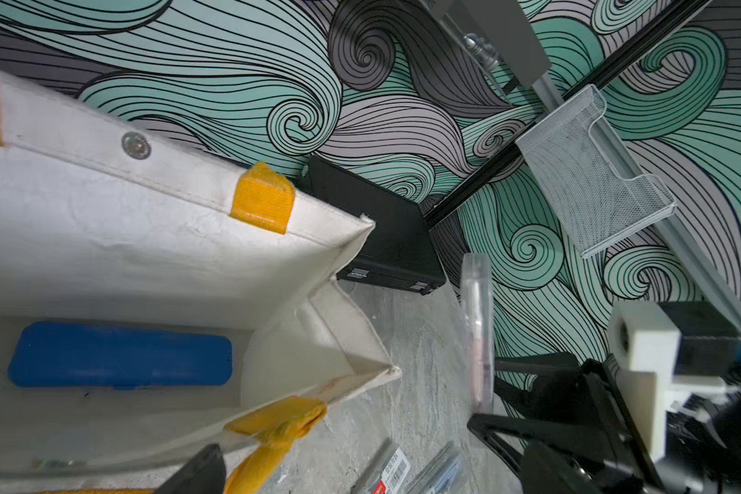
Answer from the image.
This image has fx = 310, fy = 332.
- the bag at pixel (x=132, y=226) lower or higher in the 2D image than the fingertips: Higher.
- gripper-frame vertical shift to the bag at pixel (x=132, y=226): Up: 1.3 inches.
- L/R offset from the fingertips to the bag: Left: 5.7 inches.
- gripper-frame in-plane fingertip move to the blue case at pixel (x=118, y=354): Left: 8.7 inches; down: 3.4 inches.
